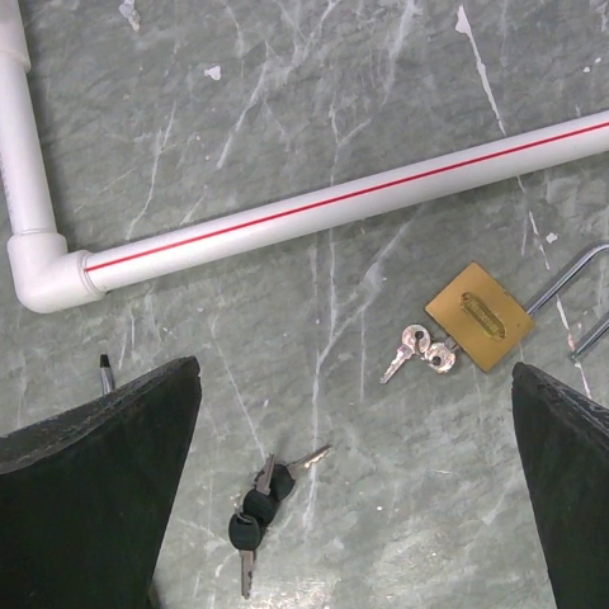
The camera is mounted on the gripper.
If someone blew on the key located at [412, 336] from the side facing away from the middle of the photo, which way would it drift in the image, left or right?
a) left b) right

a

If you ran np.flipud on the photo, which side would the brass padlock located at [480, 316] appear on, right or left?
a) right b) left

a

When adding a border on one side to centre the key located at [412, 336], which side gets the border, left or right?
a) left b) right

b

